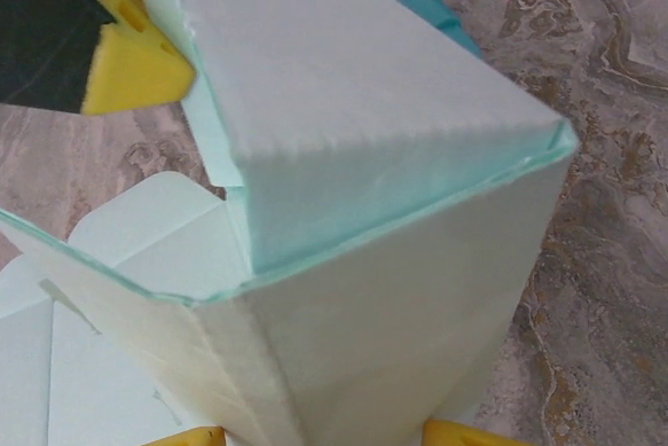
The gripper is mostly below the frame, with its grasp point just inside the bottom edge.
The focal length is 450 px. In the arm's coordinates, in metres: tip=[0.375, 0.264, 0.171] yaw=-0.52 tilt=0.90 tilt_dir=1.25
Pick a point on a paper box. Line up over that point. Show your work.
Paper box: at (392, 174)
Spot straight below the gripper: (323, 445)
Error right in the picture ≈ 0.022 m
Error up in the picture ≈ 0.029 m
Picture right, in the arm's axes = (cos(yaw), sin(yaw)) = (cos(-0.52), sin(-0.52)) = (0.868, -0.497)
Picture up, in the arm's axes = (-sin(yaw), cos(yaw)) = (0.497, 0.868)
Move = error right × picture right + error up × picture up = 0.022 × (0.868, -0.497) + 0.029 × (0.497, 0.868) = (0.034, 0.014) m
Target = tip + move = (0.375, 0.264) + (0.034, 0.014) = (0.409, 0.278) m
Distance to move = √(0.034² + 0.014²) = 0.037 m
Already lined up (within 0.02 m)? 0.037 ≥ 0.02, so no
